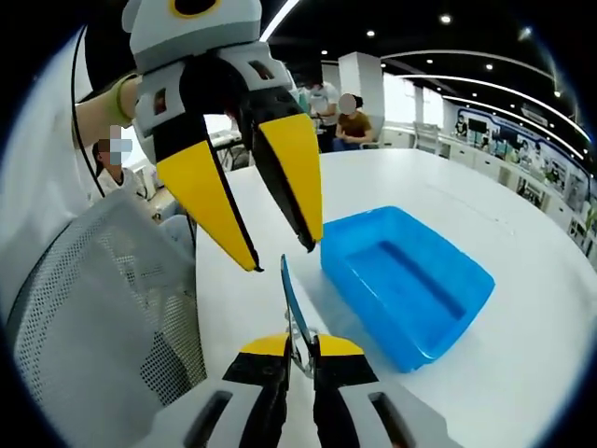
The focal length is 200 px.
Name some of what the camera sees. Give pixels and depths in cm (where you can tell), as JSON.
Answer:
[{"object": "tweezers", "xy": [290, 297]}, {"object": "container", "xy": [370, 314], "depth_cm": 14.6}]

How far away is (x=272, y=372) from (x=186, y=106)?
0.371 feet

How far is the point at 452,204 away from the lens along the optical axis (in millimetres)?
350

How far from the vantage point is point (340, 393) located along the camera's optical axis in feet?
0.161

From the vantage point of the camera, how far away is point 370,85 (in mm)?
2838

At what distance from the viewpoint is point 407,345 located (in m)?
0.105

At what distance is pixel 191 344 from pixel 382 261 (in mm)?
241

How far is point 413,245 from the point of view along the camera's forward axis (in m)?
0.211

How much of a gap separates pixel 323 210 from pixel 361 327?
230 millimetres

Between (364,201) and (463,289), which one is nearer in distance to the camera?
(463,289)

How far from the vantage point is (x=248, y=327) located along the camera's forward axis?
170 millimetres

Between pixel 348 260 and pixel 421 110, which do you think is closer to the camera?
pixel 348 260

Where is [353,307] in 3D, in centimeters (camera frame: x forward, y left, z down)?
(17.7, -5.0, 6.6)

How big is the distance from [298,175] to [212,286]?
20.1cm

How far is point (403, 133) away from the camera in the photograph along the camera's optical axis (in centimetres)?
250.9

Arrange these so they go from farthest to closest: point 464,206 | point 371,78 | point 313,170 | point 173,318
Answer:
point 371,78 → point 464,206 → point 173,318 → point 313,170

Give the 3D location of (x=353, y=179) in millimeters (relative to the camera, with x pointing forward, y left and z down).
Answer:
(478, -133, -152)

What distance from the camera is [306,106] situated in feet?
5.271
